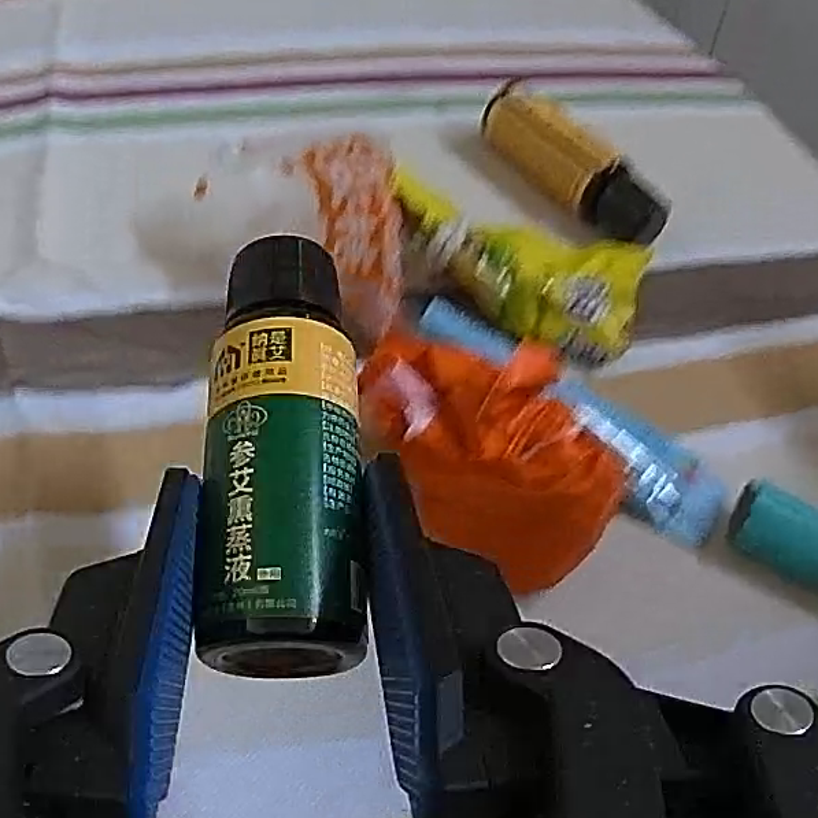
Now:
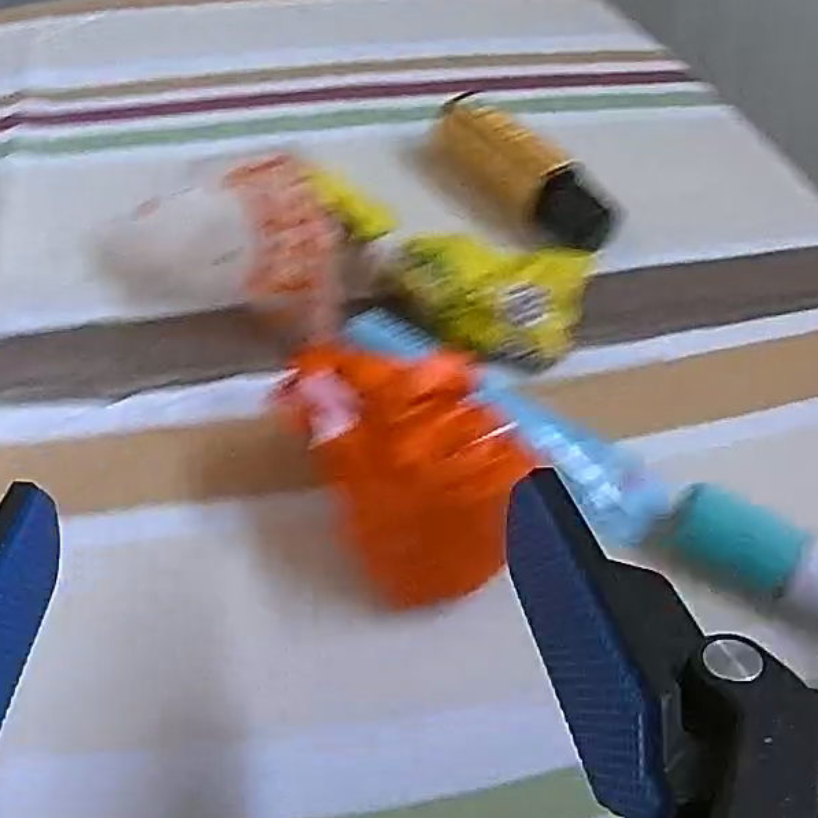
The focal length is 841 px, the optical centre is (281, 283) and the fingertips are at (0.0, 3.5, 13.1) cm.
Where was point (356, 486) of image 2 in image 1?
[439, 481]
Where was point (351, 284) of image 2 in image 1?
[410, 274]
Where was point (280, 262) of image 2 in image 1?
[351, 249]
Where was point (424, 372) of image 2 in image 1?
[512, 365]
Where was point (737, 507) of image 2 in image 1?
[793, 505]
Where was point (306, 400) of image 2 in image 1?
[391, 392]
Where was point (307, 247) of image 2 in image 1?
[378, 234]
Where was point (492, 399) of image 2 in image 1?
[560, 393]
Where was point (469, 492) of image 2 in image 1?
[551, 488]
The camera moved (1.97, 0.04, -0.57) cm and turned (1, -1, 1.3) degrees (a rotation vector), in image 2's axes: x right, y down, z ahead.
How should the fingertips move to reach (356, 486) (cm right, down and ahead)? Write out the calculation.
Same point in image 1: (439, 481)
Lens distortion: small
Without the rotation = (439, 481) rotated by (-1, 1, -1.3) degrees = (460, 493)
Parallax in x = 460 - 356 = 104 px
Pixels from centre = 460 - 281 = 179 px
Depth = (focal length × move right - pixels from centre × move ahead) / parallax = (841 × 1.97 - 179 × (-0.57)) / 104 = (1656.77 - (-102.03)) / 104 = 1758.8 / 104 = 16.9 cm
Right of the camera = (x - centre x) × depth / focal length = (356 - 281) × 16.9 / 841 = 1.5 cm
Down from the camera = (y - centre y) × depth / focal length = (486 - 283) × 16.9 / 841 = 4.1 cm
From the fingertips = (right, down, depth) - fingertips = (1.5, 4.1, 16.9) - (0.0, 3.5, 13.1) = (1.5, 0.6, 3.8) cm
Would closing now pinch that exact spot? no
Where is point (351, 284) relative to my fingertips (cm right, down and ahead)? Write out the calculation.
Same point in image 1: (410, 274)
Lens distortion: small
Without the rotation = (410, 274) rotated by (-1, 1, -1.3) degrees = (425, 286)
Parallax in x = 425 - 351 = 74 px
Pixels from centre = 425 - 281 = 144 px
Depth = (focal length × move right - pixels from centre × move ahead) / parallax = (841 × 1.97 - 144 × (-0.57)) / 74 = (1656.77 - (-82.08)) / 74 = 1738.85 / 74 = 23.5 cm
Right of the camera = (x - centre x) × depth / focal length = (351 - 281) × 23.5 / 841 = 2.0 cm
Down from the camera = (y - centre y) × depth / focal length = (284 - 283) × 23.5 / 841 = 0.0 cm
From the fingertips = (right, down, depth) - fingertips = (2.0, 0.0, 23.5) - (0.0, 3.5, 13.1) = (2.0, -3.5, 10.4) cm
Would closing now pinch that exact spot? no
